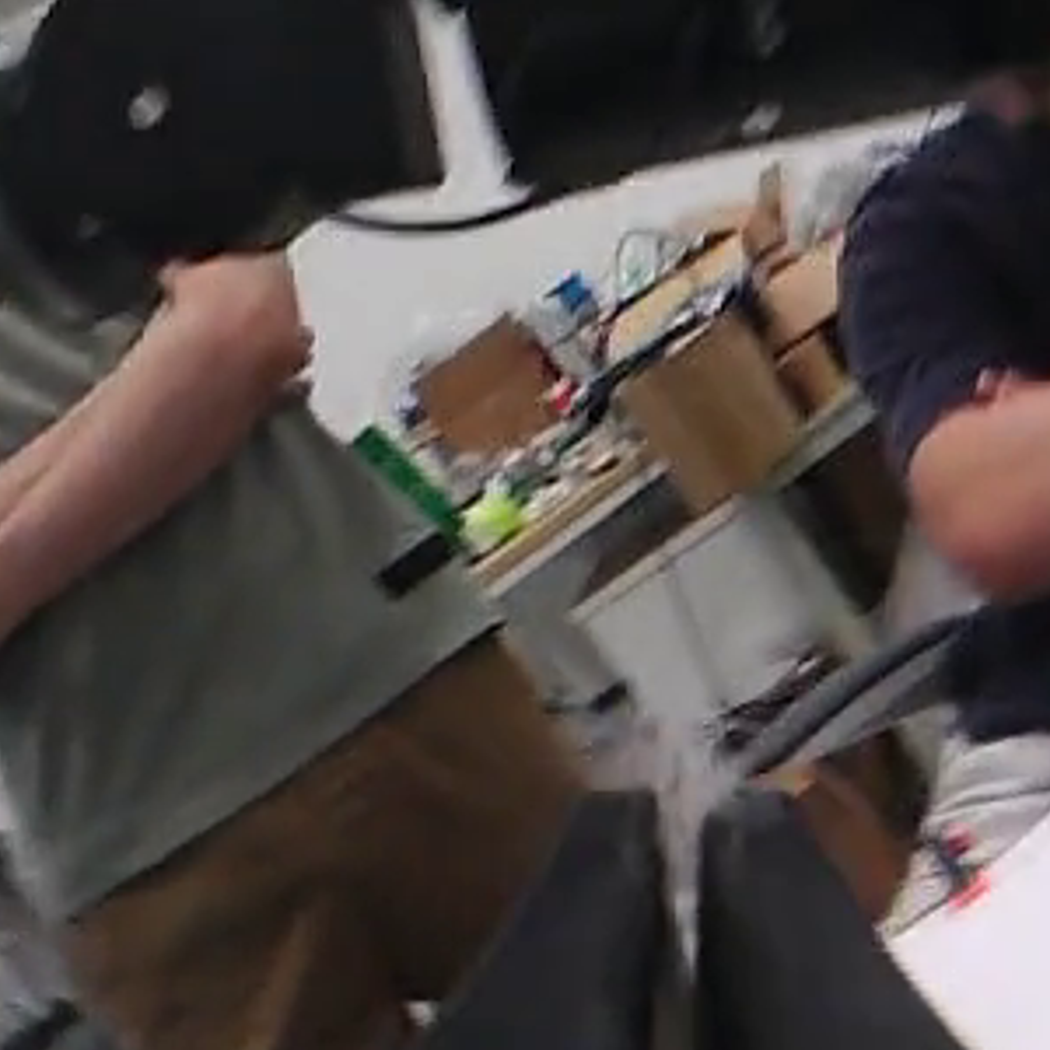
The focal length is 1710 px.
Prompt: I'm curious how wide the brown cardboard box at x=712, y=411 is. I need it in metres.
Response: approx. 0.169 metres

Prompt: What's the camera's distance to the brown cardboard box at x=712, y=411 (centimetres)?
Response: approx. 193.7 centimetres

